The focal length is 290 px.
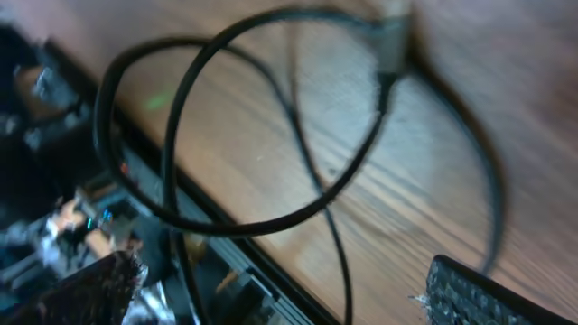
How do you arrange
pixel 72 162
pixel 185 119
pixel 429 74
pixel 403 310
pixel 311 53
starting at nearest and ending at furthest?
1. pixel 429 74
2. pixel 311 53
3. pixel 403 310
4. pixel 185 119
5. pixel 72 162

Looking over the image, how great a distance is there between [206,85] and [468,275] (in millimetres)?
197

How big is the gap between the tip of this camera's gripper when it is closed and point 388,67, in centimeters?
8.6

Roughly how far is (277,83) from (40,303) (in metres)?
0.142

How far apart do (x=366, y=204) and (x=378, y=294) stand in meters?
0.093

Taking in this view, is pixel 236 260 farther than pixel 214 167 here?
Yes

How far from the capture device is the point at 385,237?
187 millimetres

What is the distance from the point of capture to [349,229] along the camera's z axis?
8.06 inches

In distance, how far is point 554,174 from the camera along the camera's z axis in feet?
0.359

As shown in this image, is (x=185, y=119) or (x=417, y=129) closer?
(x=417, y=129)

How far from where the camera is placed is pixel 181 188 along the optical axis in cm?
32.8

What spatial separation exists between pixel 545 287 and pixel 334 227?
0.117m

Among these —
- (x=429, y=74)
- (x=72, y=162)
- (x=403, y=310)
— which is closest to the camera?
(x=429, y=74)

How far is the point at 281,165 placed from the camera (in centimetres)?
21.3

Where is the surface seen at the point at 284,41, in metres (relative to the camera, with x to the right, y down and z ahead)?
(-0.001, -0.062, 0.152)

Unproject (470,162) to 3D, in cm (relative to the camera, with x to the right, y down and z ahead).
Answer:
(8.0, 0.1, 12.7)

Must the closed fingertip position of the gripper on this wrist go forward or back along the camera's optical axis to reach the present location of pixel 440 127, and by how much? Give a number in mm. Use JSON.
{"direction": "forward", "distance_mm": 32}

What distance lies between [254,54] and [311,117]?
0.163 feet

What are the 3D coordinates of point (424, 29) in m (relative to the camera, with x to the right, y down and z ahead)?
(0.052, -0.050, 0.110)

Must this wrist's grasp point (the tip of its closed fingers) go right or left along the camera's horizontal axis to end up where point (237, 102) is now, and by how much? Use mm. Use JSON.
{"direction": "left", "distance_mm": 34}

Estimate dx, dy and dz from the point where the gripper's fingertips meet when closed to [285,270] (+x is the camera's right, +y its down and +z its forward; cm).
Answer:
(-0.1, 8.1, 21.5)

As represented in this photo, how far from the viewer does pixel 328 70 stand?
146 mm

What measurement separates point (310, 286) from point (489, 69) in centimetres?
25.4

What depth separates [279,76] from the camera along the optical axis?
0.168 m

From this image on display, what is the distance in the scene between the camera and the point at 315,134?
0.176m

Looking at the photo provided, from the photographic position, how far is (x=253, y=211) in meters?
0.282

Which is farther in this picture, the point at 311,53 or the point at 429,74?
the point at 311,53
